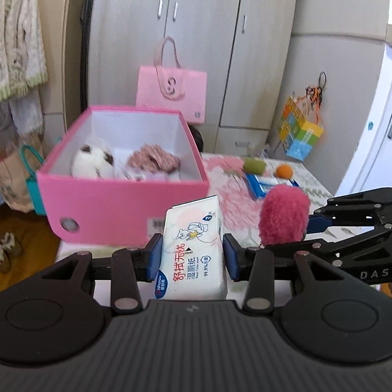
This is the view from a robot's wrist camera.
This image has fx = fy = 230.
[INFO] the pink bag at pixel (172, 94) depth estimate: 91.8 centimetres
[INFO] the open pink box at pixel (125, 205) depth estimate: 24.6 centimetres
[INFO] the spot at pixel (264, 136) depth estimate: 132.9 centimetres
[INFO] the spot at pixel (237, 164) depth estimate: 54.2 centimetres
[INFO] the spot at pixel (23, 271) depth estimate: 81.3 centimetres
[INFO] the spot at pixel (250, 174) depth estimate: 48.3 centimetres
